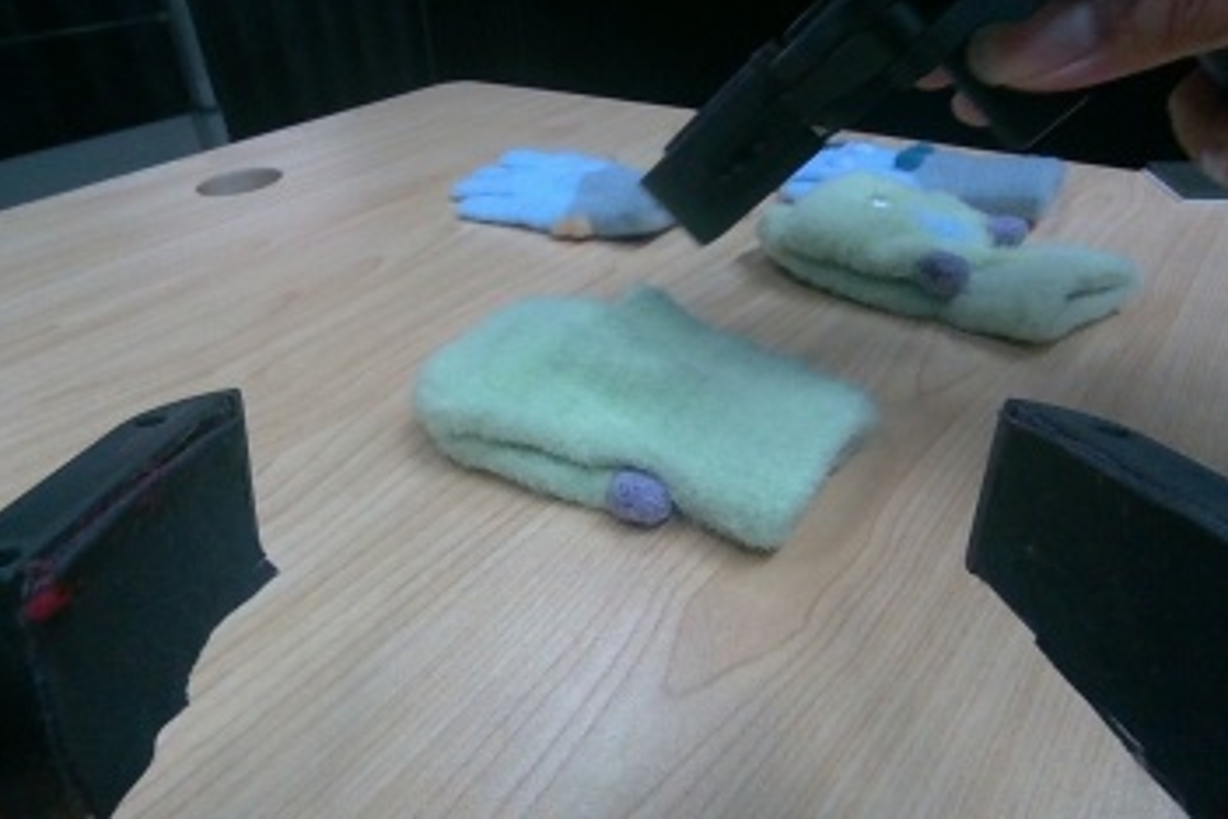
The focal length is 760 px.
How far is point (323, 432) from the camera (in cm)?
22.8
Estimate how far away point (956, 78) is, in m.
0.155
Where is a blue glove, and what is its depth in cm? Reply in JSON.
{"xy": [561, 194], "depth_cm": 35.7}
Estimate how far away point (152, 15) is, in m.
1.515
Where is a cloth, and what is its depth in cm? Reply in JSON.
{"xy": [586, 393], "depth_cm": 20.1}
